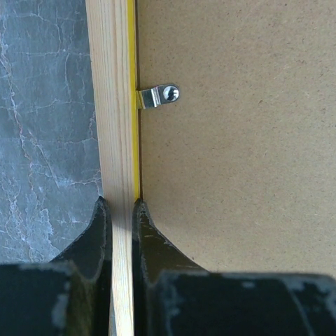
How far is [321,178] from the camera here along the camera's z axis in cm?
13.0

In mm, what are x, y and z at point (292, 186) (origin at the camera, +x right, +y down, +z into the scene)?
(51, 8, 133)

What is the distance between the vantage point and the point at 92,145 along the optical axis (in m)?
0.150

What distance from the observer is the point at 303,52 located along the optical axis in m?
0.110

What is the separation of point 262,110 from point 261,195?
0.038m

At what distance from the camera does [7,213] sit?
0.184m

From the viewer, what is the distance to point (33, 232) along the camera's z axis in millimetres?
188

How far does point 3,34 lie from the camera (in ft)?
0.427

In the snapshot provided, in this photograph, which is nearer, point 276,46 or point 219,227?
point 276,46

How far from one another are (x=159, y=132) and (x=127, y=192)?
30mm

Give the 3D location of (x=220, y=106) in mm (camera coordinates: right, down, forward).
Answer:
(20, -24, 123)

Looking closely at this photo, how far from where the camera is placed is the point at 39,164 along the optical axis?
0.529 feet

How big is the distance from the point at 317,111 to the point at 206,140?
0.042 m

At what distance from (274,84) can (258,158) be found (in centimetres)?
3.0

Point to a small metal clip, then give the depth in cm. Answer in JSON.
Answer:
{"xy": [158, 95], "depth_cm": 12.4}

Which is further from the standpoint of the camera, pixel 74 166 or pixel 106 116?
pixel 74 166

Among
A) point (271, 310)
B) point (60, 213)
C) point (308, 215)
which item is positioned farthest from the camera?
point (60, 213)

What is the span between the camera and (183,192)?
0.144 m
